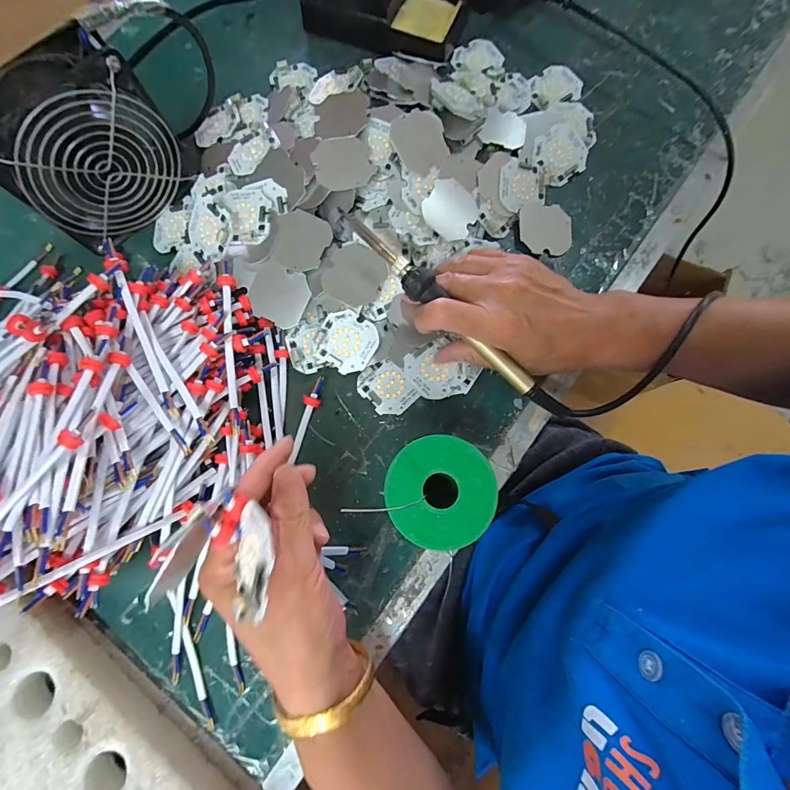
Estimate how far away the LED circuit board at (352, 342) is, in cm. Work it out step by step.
Edges: (346, 308), (346, 375)
True size ≈ 5.4 cm
Size in pixels = 375 − 308 = 67 px
Focal length ≈ 390 px
Depth = focal length × true size / size in pixels = 390 × 5.4 / 67 = 31.4 cm
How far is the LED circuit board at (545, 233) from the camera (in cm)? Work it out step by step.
Edges: (541, 202), (541, 255)
True size ≈ 4.7 cm
Size in pixels = 255 − 202 = 53 px
Depth = focal length × true size / size in pixels = 390 × 4.7 / 53 = 34.6 cm
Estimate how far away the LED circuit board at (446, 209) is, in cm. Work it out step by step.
Edges: (423, 199), (468, 236)
True size ≈ 4.9 cm
Size in pixels = √((468 − 423)² + (236 − 199)²) = 58 px
Depth = focal length × true size / size in pixels = 390 × 4.9 / 58 = 32.9 cm
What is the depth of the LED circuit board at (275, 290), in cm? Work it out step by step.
Edges: (252, 281), (307, 306)
True size ≈ 4.9 cm
Size in pixels = √((307 − 252)² + (306 − 281)²) = 60 px
Depth = focal length × true size / size in pixels = 390 × 4.9 / 60 = 31.9 cm
